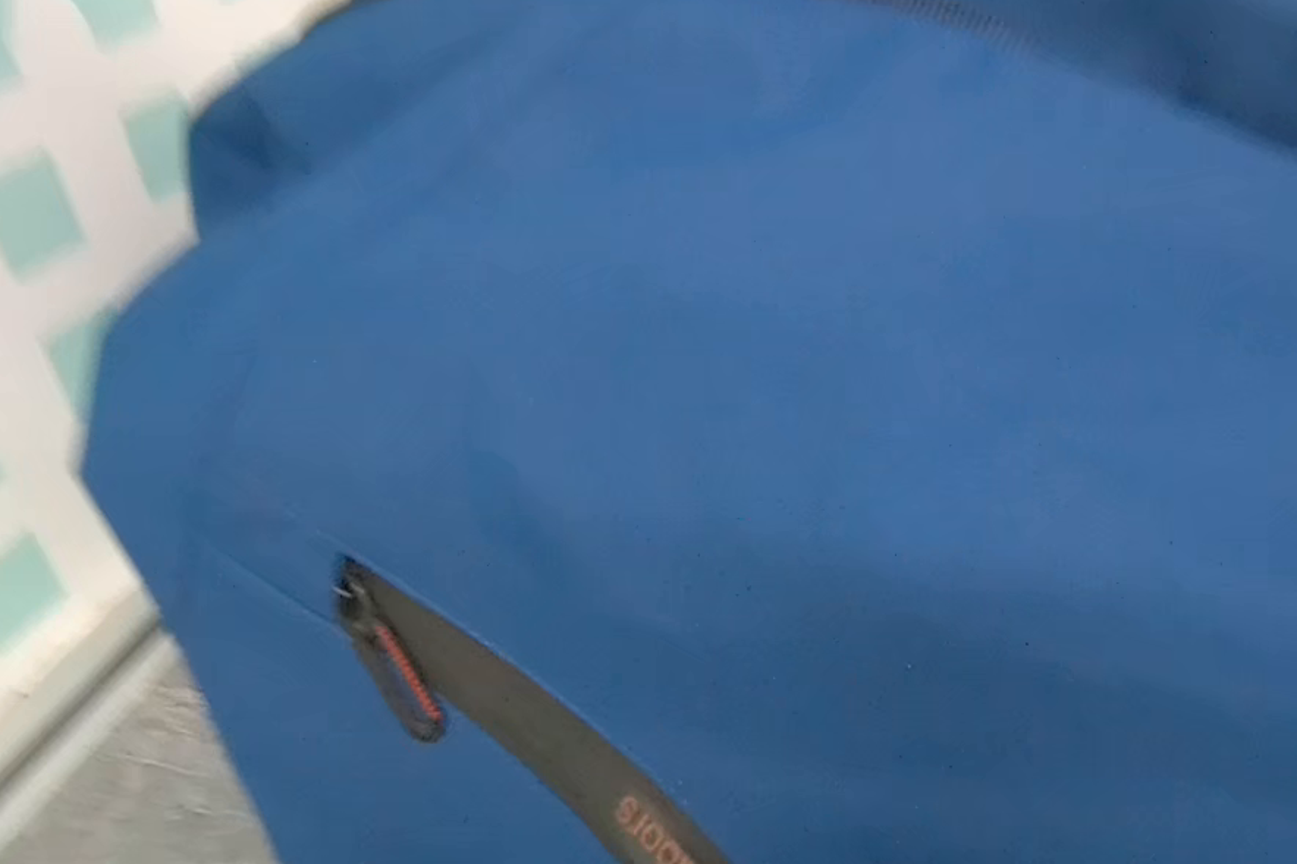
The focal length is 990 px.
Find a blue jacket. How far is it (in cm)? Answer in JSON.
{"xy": [1296, 492], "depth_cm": 13.8}
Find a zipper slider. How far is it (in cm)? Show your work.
Position in the image: (426, 719)
Opposite edges: (338, 578), (436, 739)
Apparent size = √((436 − 338)² + (739 − 578)²) = 188 px
Real size ≈ 3.4 cm
Depth = focal length × real size / apparent size = 990 × 3.4 / 188 = 17.9 cm
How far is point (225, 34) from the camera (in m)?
0.38
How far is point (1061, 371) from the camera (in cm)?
15.1
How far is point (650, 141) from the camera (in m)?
0.18
